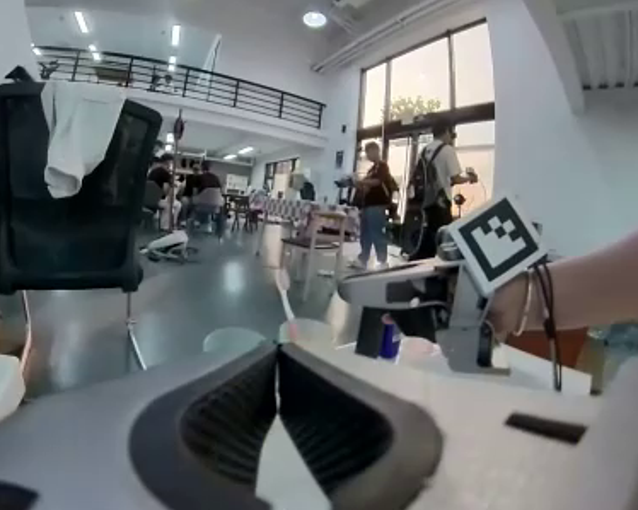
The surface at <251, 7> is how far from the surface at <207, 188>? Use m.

4.92 m

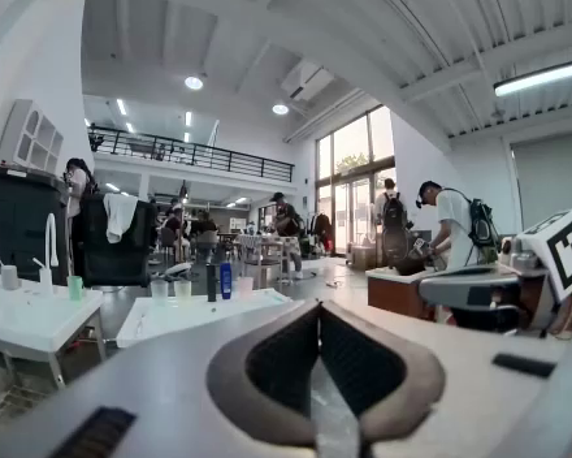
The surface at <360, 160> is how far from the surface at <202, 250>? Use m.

4.82 m

